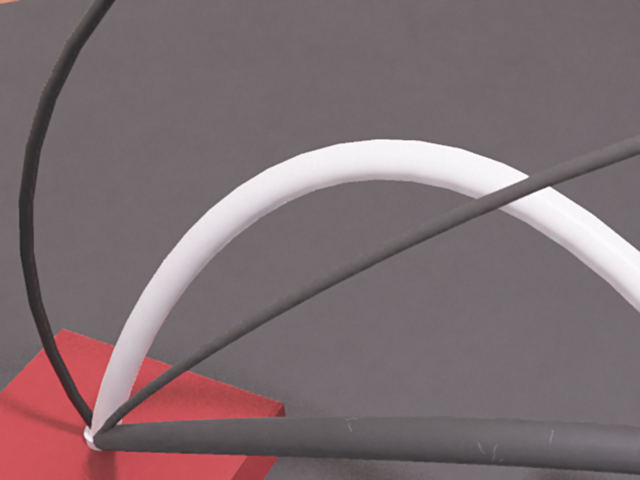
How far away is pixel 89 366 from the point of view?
0.48 metres

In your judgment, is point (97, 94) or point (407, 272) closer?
point (407, 272)

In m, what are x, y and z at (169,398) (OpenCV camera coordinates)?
(-0.065, 0.068, 0.467)

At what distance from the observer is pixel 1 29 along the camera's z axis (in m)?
0.82

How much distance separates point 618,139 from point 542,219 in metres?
0.38

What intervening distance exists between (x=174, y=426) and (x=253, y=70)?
1.476 feet

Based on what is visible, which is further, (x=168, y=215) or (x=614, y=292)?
(x=168, y=215)

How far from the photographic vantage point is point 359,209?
0.61 metres

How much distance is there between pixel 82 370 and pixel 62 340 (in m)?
0.02

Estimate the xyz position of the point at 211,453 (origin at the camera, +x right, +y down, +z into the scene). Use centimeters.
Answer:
(-3.1, 6.0, 30.6)

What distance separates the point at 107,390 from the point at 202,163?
0.27 m

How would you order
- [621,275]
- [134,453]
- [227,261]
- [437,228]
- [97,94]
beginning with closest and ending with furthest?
[437,228] < [621,275] < [134,453] < [227,261] < [97,94]

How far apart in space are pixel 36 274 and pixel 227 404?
0.383 feet

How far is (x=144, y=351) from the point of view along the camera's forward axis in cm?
39.2

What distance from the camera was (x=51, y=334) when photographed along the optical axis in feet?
1.32

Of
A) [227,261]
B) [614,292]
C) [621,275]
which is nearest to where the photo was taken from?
[621,275]

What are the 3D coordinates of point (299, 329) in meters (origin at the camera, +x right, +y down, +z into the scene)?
(-0.010, 0.044, 0.537)

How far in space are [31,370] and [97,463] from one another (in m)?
0.07

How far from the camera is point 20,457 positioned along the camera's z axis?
0.45 meters

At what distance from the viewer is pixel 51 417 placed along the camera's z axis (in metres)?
0.46

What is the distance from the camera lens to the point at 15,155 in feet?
2.23

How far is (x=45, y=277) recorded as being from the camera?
1.909 feet
